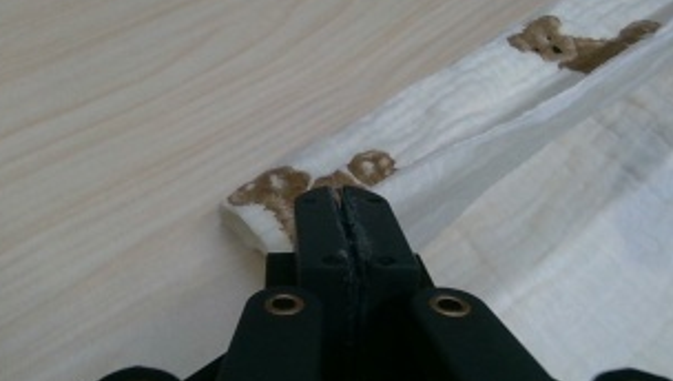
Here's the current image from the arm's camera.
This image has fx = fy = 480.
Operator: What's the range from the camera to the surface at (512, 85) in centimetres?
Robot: 25.6 cm
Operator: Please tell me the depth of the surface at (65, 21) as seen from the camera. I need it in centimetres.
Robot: 24.1 cm
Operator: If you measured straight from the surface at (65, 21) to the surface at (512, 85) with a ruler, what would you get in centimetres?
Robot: 23.5 cm
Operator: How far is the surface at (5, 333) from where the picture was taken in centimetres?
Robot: 15.4 cm
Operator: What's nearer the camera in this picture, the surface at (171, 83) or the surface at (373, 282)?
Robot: The surface at (373, 282)
